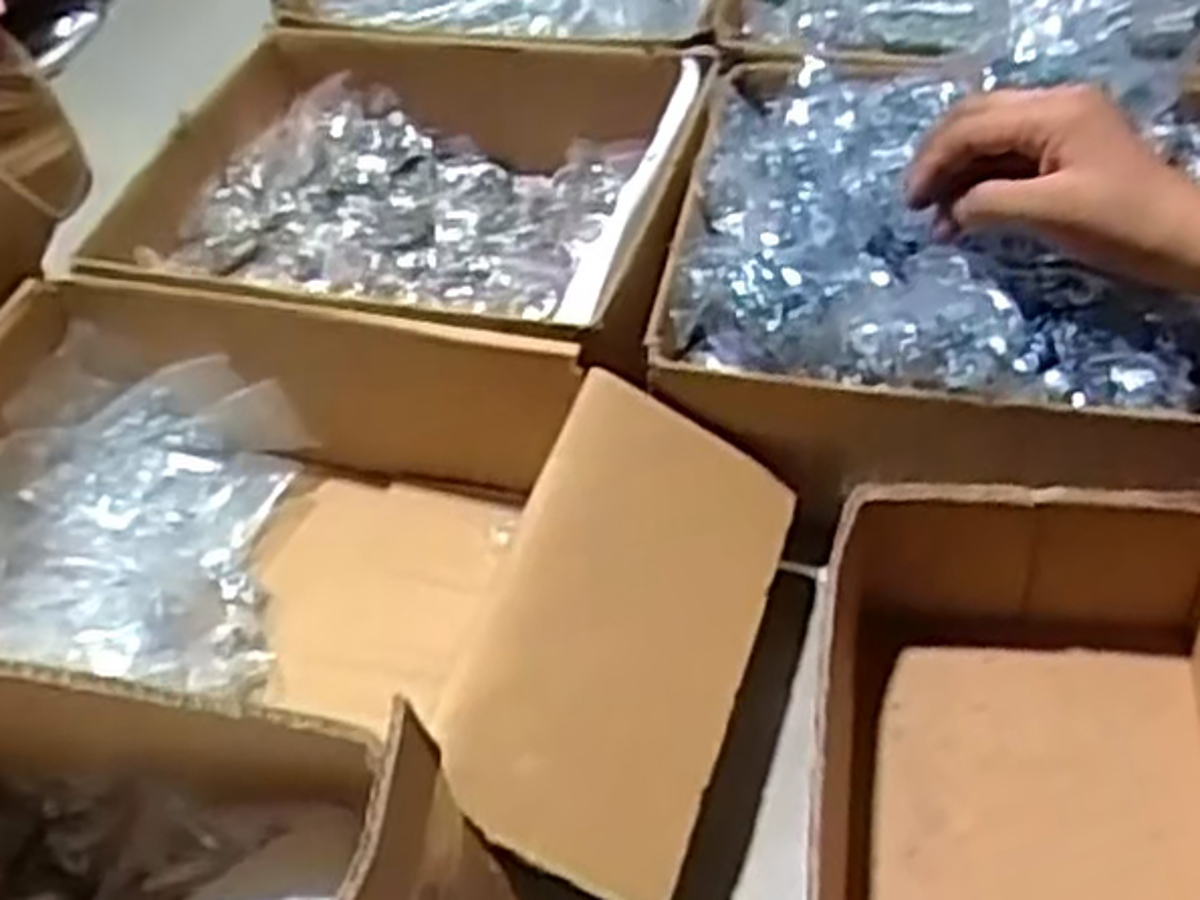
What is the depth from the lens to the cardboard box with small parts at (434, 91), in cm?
83.5
